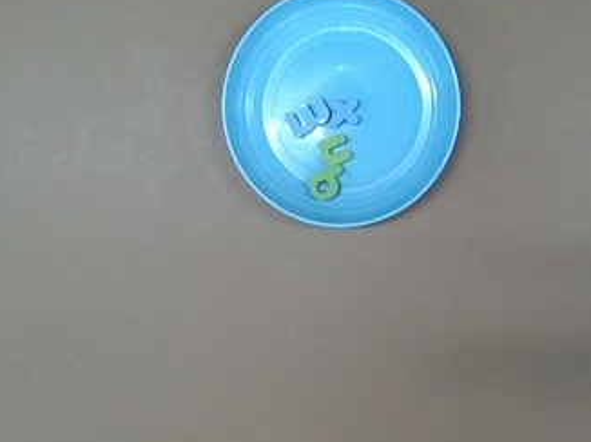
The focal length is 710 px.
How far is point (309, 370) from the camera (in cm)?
63.6
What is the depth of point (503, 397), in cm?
63.2
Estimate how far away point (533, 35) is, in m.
0.593
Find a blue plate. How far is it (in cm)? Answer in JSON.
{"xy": [339, 95], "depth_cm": 60.0}
